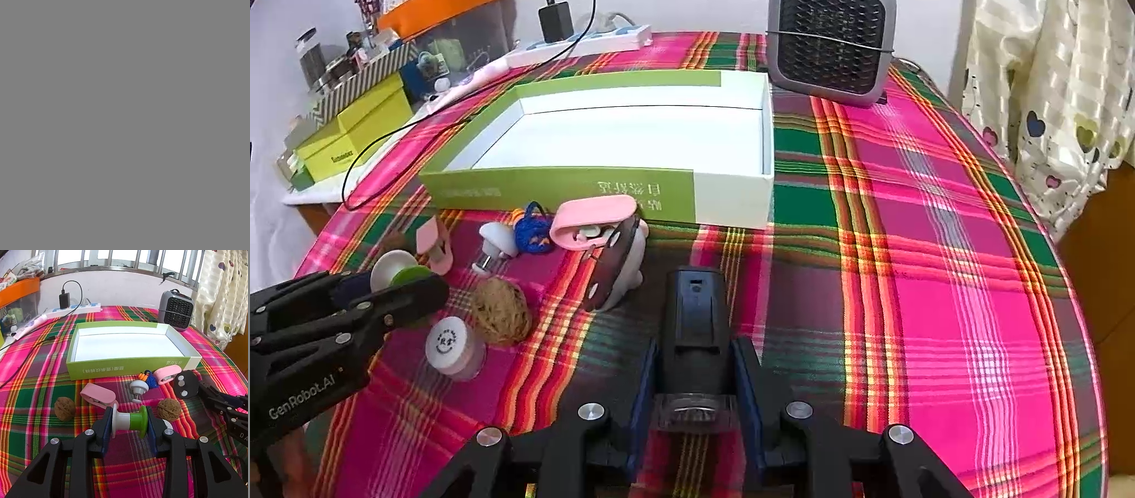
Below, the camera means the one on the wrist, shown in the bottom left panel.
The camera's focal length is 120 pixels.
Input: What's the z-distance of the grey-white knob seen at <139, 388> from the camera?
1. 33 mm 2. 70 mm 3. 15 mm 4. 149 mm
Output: 4
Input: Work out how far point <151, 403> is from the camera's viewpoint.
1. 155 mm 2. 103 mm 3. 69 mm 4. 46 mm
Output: 1
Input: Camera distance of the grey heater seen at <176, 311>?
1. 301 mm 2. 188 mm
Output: 1
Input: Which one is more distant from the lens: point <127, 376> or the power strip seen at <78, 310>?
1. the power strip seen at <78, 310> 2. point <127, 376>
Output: 1
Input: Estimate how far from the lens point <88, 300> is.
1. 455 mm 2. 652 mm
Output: 1
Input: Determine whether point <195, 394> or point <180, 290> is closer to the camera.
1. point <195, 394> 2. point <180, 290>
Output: 1
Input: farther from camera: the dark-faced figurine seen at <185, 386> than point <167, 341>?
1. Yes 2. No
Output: 2
